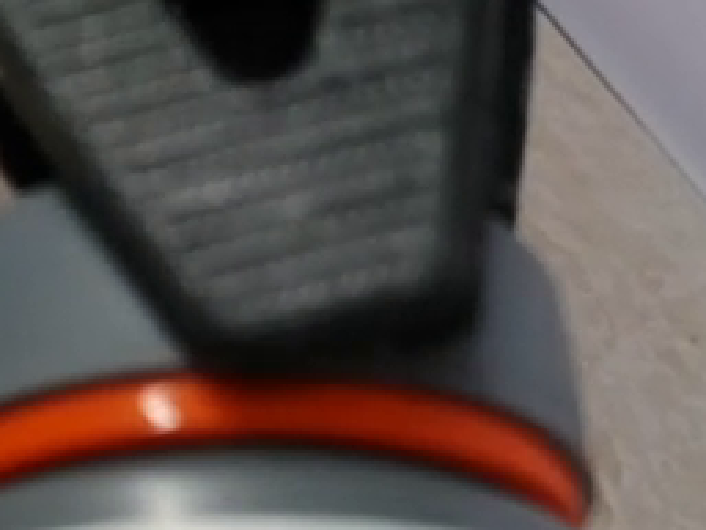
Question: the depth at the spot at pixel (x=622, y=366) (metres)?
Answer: 0.60

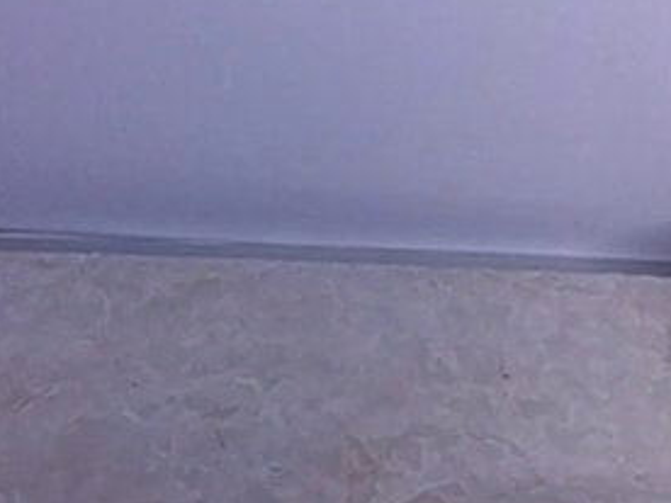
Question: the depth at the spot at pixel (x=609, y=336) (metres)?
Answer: 0.52

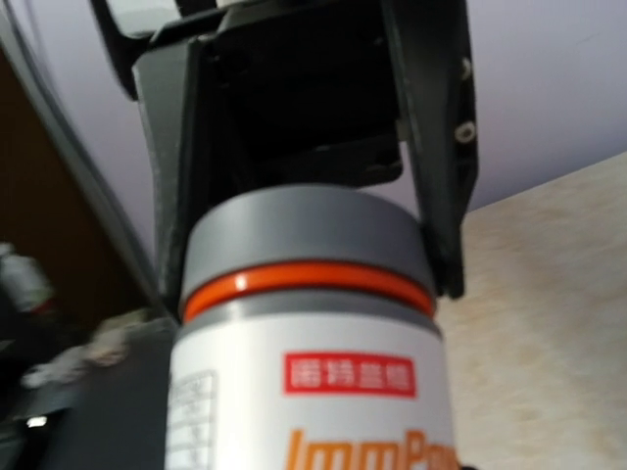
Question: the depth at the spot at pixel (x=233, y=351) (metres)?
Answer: 0.07

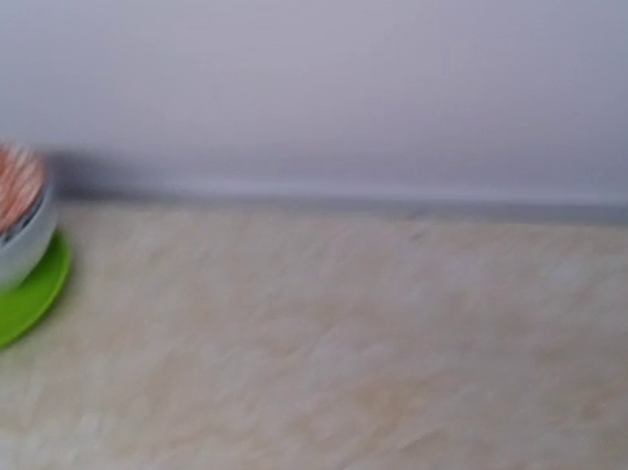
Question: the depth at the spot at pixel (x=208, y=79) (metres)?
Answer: 0.54

